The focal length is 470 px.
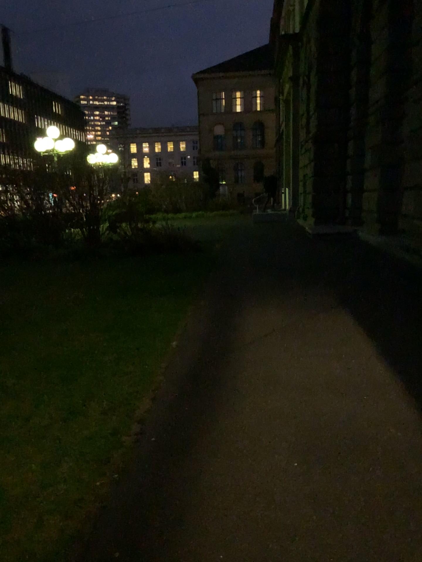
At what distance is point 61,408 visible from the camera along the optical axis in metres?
3.19

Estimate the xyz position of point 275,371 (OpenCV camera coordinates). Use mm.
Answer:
(516, 769, 3723)

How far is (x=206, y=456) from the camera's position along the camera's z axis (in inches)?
102

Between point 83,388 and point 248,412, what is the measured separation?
128 cm

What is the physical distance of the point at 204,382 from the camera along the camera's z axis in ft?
11.8

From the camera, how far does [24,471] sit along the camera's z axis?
247 cm

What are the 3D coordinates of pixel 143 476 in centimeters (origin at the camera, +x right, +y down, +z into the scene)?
(-35, 106, 245)

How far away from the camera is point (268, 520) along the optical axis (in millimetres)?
2088

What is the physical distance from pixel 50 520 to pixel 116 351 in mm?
2189

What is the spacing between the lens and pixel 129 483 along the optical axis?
2.39 meters

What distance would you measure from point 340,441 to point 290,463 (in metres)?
0.37

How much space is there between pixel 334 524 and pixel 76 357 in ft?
8.95

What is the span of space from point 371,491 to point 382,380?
54.0 inches

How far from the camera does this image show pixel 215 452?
2.63 metres

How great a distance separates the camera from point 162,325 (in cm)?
499

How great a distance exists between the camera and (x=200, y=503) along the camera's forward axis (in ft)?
7.28

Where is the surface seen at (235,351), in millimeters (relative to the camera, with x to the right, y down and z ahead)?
(225, 687, 4184)
